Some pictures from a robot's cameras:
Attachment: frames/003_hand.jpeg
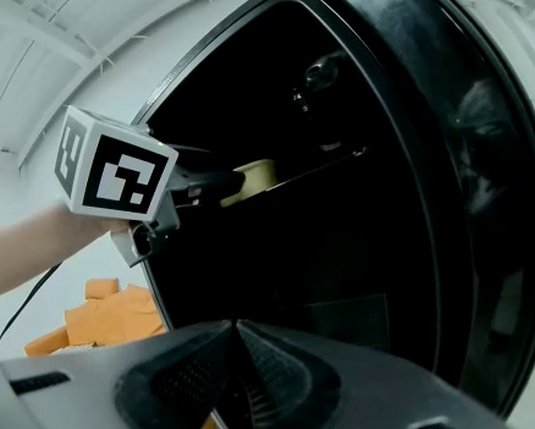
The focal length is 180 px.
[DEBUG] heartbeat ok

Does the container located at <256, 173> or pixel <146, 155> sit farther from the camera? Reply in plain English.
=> The container located at <256, 173> is the farther one.
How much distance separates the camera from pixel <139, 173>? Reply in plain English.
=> Estimated at 11.4cm.
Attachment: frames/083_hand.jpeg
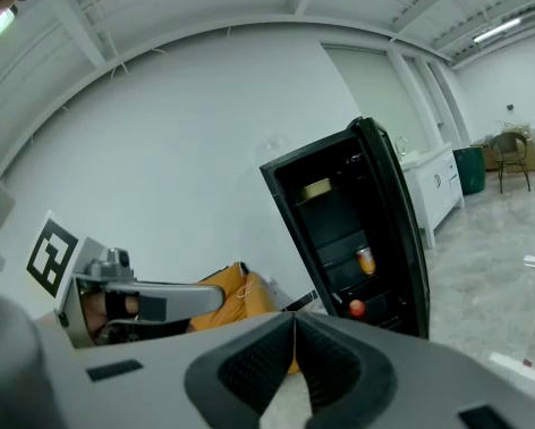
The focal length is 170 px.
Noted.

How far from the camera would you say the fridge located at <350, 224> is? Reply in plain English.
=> Maybe 82.0cm.
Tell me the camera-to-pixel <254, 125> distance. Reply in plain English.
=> Roughly 125.4cm from the viewpoint.
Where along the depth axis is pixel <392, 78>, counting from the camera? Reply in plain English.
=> I'd say 190.5cm.
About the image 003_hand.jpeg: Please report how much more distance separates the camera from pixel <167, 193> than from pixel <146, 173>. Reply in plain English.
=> Depth difference is 2.9cm.
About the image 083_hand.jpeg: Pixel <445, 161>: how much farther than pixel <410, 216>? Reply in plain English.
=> Around 70.1cm deeper.
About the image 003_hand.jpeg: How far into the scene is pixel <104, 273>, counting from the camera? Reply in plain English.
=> Depth: 100.3cm.
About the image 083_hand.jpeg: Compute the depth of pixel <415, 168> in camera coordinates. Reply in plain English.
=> Depth: 104.1cm.
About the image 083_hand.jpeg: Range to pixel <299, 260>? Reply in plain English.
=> Its depth is about 133.7cm.
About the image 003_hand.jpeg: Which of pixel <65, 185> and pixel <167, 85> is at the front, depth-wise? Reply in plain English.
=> Pixel <65, 185>, it seems.
